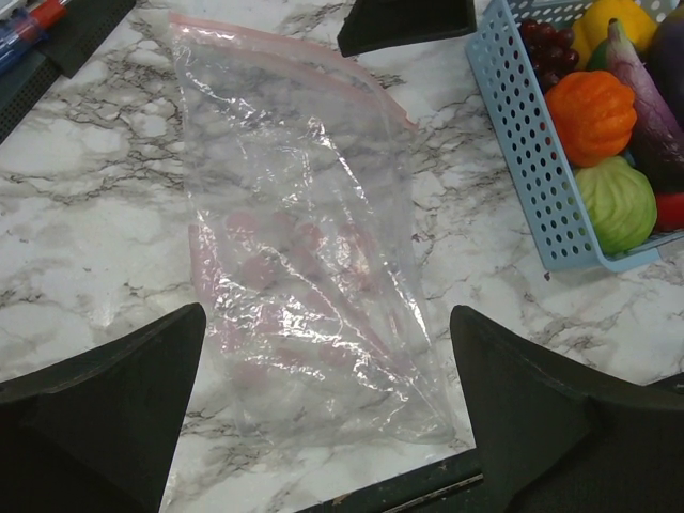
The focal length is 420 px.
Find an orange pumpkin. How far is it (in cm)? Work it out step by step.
Pixel: (590, 112)
Edge pixels: (579, 72), (612, 155)
Size in pixels = sqrt((612 - 579)**2 + (155 - 72)**2) = 89 px
Physical size ~ 7.9 cm
Depth = focal length * physical size / size in pixels = 420 * 7.9 / 89 = 37.3 cm
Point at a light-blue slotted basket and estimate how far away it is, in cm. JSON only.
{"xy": [524, 140], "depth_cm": 42.1}
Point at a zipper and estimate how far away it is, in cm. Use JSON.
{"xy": [290, 48], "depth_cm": 42.3}
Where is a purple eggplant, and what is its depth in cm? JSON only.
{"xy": [652, 96], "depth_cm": 37.0}
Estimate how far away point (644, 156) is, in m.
0.389
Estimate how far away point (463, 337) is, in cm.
13.6
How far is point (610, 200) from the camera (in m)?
0.371
